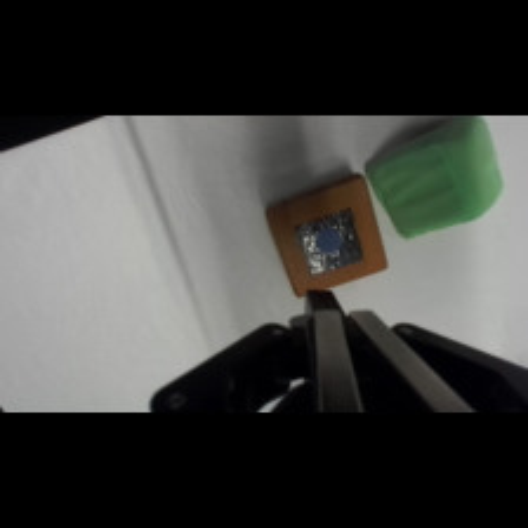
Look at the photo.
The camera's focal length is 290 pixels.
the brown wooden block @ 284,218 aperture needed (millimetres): 84
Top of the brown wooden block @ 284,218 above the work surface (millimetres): 37
